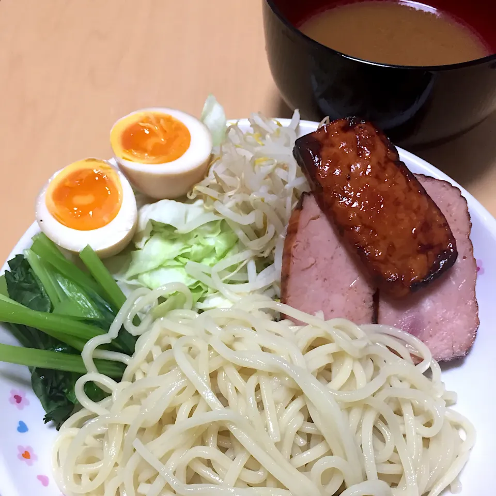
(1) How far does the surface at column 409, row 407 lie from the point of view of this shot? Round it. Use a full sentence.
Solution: In camera coordinates, the surface at column 409, row 407 has a depth of 30 cm.
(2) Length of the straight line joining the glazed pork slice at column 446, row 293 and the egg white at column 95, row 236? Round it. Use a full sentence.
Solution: The glazed pork slice at column 446, row 293 and the egg white at column 95, row 236 are 16 cm apart.
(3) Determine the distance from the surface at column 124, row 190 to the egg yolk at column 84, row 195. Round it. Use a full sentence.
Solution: The distance separating the surface at column 124, row 190 and the egg yolk at column 84, row 195 is roughly 2 cm.
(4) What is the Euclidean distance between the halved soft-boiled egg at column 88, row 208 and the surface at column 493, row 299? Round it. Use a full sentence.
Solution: The 3D distance between the halved soft-boiled egg at column 88, row 208 and the surface at column 493, row 299 comes to 19 cm.
